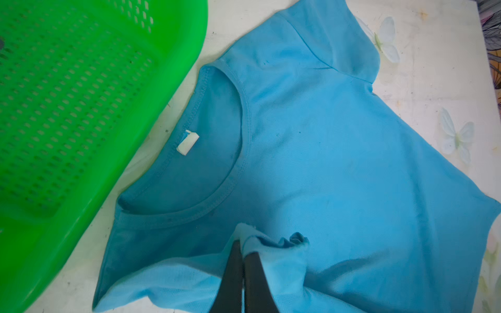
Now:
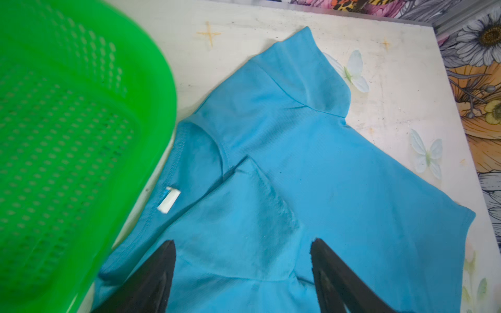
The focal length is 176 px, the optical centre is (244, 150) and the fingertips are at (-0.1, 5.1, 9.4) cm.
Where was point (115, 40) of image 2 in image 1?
out of view
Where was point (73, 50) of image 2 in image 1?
out of view
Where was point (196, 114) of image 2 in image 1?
[219, 60]
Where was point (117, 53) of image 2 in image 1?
out of view
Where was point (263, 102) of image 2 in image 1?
[287, 58]
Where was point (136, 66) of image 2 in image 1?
out of view
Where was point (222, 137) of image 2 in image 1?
[244, 87]
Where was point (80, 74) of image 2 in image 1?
[108, 4]
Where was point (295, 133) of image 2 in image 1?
[317, 94]
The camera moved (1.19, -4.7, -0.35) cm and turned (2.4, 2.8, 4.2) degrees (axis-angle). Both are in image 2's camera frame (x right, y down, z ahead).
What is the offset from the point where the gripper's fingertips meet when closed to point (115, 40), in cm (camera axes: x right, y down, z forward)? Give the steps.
Match in image 1: out of view, so can't triangulate
Depth ≈ 12.6 cm
Right of the camera ≈ -9.2 cm
Down from the camera ≈ -7.4 cm
From the fingertips = (right, down, depth) - fingertips = (-9.2, -7.4, 12.6) - (-0.1, 5.1, 9.4) = (-9.1, -12.5, 3.2) cm
If I closed now, would that point be between the fingertips? no
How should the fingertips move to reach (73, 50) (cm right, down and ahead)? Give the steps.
Match in image 1: out of view, so can't triangulate
Depth ≈ 15.3 cm
Right of the camera ≈ -14.9 cm
Down from the camera ≈ -8.1 cm
From the fingertips = (right, down, depth) - fingertips = (-14.9, -8.1, 15.3) - (-0.1, 5.1, 9.4) = (-14.8, -13.2, 5.9) cm
If I closed now, would that point be between the fingertips? no
